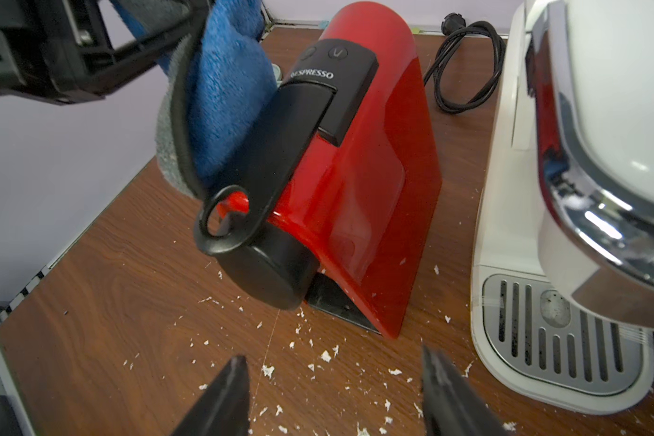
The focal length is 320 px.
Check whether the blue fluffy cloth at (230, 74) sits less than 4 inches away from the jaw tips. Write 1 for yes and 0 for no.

0

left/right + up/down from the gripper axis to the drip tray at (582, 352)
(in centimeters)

To line the gripper up with the drip tray at (582, 352) in its own frame, it should move 18.4 centimeters right and 10.9 centimeters down.

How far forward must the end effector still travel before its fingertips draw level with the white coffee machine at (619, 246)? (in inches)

0.4 inches forward.

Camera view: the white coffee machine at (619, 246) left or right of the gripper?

Right.

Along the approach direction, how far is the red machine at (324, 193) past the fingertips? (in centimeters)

Close to 8.8 centimeters.

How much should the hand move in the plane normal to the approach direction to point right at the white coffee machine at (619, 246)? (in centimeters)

The sideways and vertical offset from the gripper's axis to the white coffee machine at (619, 246) is 8.0 centimeters right and 3.7 centimeters up.

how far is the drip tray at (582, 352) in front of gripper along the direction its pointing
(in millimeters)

Approx. 94 millimeters.

